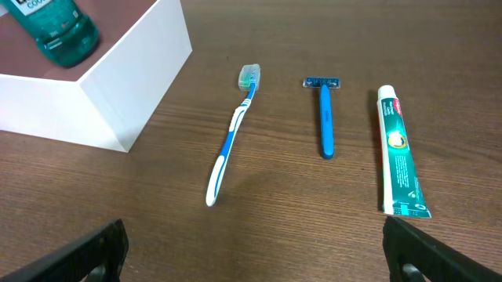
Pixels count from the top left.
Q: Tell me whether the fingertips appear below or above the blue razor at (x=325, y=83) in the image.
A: below
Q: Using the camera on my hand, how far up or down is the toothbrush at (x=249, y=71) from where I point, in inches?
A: 0.6 up
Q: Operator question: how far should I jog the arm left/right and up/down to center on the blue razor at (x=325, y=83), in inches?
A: 3.6 right / 0.2 up
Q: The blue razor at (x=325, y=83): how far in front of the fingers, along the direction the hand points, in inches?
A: 9.3
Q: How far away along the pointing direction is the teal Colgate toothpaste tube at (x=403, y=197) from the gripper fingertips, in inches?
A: 3.9
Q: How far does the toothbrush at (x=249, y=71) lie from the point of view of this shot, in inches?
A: 12.7
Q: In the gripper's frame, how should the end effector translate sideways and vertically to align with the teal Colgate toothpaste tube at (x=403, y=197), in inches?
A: 5.0 right / 2.3 down
